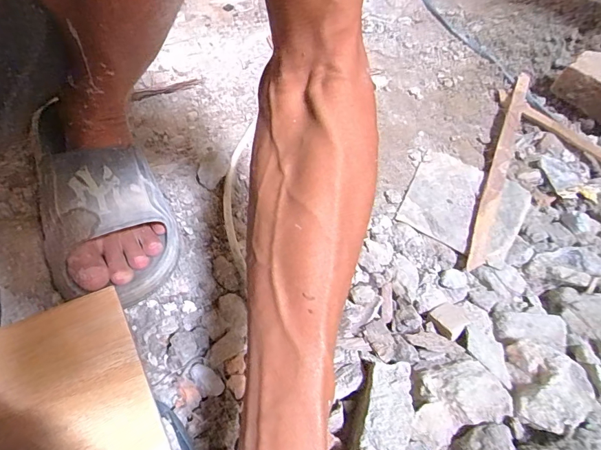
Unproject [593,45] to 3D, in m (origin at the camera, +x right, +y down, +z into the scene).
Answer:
(0.551, -0.338, 0.761)

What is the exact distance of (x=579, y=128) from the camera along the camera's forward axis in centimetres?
67.0

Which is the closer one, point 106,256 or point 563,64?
point 106,256

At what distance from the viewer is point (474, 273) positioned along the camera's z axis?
46.6 centimetres

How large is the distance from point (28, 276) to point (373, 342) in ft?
1.15

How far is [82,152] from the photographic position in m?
0.36

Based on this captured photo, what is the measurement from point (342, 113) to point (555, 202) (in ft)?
1.53

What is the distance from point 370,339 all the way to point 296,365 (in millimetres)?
199

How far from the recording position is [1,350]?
0.24 metres

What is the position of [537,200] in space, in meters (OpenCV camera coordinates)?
(0.331, -0.034, 0.555)

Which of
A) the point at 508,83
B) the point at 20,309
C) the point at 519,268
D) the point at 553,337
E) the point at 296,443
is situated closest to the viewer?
the point at 296,443

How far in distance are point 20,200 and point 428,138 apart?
0.56 metres

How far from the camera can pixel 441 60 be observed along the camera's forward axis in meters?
0.75

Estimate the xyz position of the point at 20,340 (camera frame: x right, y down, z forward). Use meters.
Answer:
(-0.189, 0.078, 0.247)

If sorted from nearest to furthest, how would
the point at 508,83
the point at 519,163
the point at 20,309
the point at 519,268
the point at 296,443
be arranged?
the point at 296,443
the point at 20,309
the point at 519,268
the point at 519,163
the point at 508,83

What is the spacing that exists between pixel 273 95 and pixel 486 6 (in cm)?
83.9

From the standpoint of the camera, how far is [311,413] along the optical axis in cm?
18.9

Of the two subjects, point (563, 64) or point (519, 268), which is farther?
point (563, 64)

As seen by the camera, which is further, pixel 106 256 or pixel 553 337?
pixel 553 337

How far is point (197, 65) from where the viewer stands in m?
0.67

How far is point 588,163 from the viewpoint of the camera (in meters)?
0.61

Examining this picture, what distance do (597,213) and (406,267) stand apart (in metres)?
0.31

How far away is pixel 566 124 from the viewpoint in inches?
26.77
